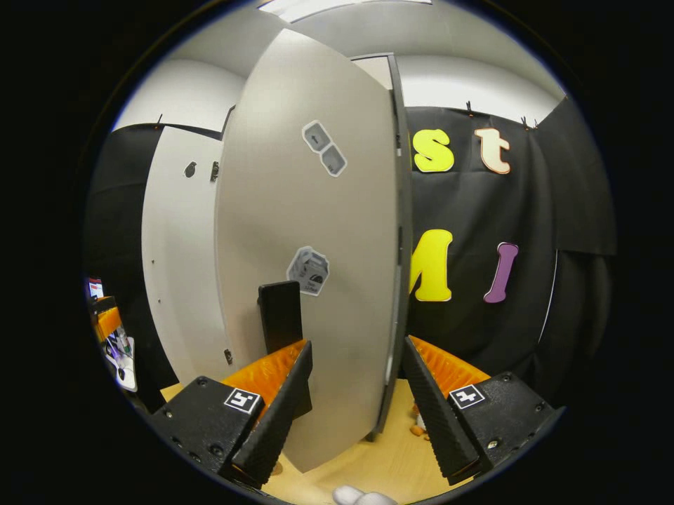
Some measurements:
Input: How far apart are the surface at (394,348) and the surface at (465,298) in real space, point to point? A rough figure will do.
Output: Around 59 cm.
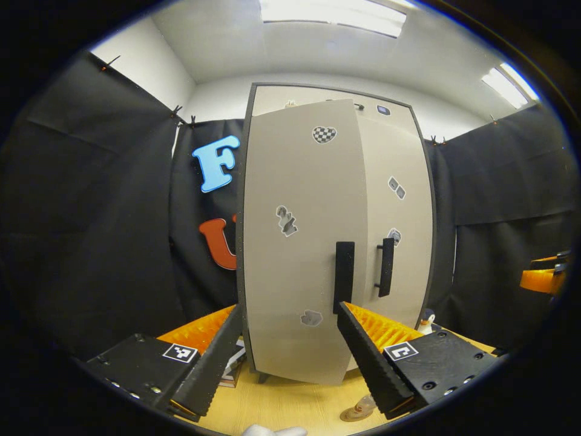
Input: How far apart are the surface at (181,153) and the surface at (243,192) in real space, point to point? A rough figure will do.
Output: Around 83 cm.
